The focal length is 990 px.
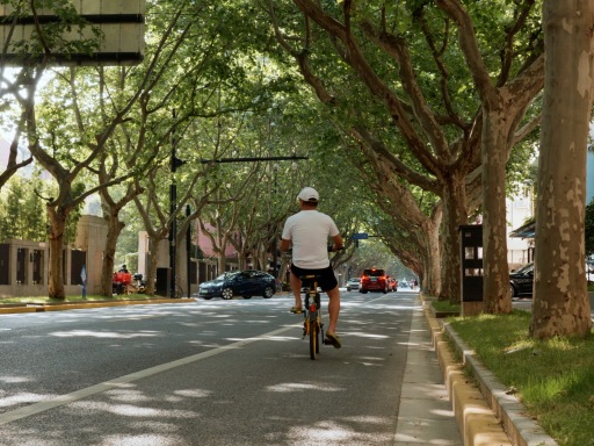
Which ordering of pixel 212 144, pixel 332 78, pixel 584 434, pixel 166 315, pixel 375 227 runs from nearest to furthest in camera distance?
pixel 584 434, pixel 166 315, pixel 332 78, pixel 212 144, pixel 375 227

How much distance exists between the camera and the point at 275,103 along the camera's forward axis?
41.8 m

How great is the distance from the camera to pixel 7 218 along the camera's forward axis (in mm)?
45817

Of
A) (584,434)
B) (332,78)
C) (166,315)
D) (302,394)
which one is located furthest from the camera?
(332,78)

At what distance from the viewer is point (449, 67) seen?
2374cm

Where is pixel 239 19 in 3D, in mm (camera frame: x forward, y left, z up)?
(22838, 1330, 4714)

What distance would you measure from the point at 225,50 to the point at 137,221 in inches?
1924

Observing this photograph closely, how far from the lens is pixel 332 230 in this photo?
10814 millimetres

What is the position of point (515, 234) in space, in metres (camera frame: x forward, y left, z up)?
(44.35, -9.78, -0.49)

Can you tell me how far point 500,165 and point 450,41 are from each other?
956cm

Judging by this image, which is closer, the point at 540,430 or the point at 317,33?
the point at 540,430

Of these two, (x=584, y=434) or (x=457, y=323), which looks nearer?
(x=584, y=434)

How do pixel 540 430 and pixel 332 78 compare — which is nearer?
pixel 540 430

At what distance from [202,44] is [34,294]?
1349 centimetres

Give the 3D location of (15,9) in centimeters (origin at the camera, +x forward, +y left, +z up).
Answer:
(2310, 662, 501)

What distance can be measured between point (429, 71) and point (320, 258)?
1514cm

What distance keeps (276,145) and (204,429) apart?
41573 mm

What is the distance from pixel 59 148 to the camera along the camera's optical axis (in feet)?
98.9

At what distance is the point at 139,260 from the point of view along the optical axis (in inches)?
2724

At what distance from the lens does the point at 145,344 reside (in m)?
11.9

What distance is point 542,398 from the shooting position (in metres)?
5.51

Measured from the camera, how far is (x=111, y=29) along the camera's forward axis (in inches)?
904

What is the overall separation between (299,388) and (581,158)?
12.3ft
